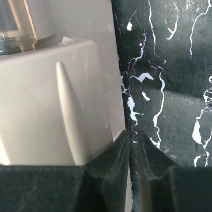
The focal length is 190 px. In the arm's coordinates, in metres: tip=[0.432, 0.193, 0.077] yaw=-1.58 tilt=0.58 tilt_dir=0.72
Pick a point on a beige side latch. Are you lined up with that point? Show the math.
Beige side latch: pixel (40, 101)
Spot straight below the gripper: (154, 104)
Offset right in the picture ~ -0.012 m
Offset up in the picture ~ 0.051 m
Picture right, in the arm's axes = (cos(yaw), sin(yaw)) = (cos(-1.58), sin(-1.58)) = (-0.009, -1.000)
Picture up, in the arm's axes = (-sin(yaw), cos(yaw)) = (1.000, -0.009)
Move = offset right * picture right + offset up * picture up = -0.012 * (-0.009, -1.000) + 0.051 * (1.000, -0.009) = (0.051, 0.012) m
New position = tip + move = (0.432, 0.193) + (0.051, 0.012) = (0.483, 0.205) m
Distance to move = sqrt(0.051**2 + 0.012**2) = 0.052 m
Lined up (within 0.02 m)? 0.052 >= 0.02, so no
